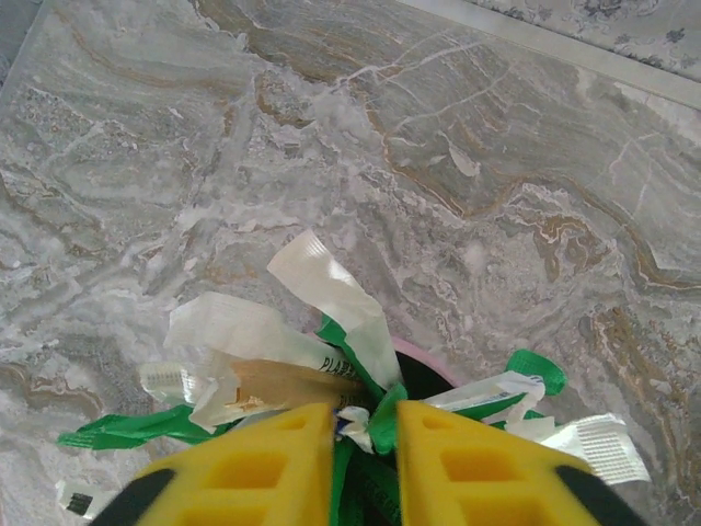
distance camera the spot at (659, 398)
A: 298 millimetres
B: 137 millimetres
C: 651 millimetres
A
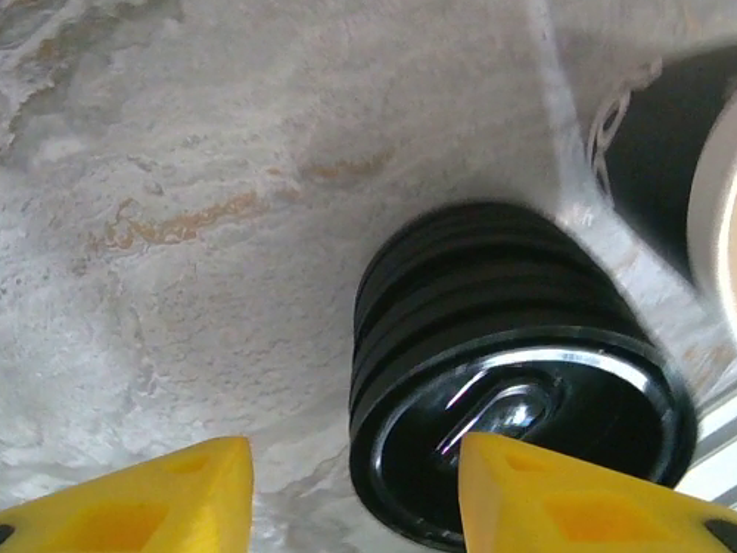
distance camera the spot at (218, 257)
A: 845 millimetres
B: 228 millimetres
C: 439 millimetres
B
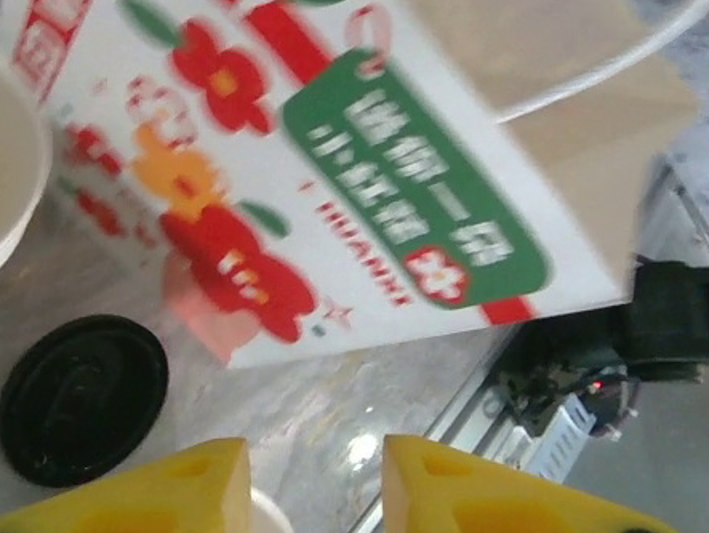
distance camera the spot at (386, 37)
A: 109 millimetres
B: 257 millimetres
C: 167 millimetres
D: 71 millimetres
C
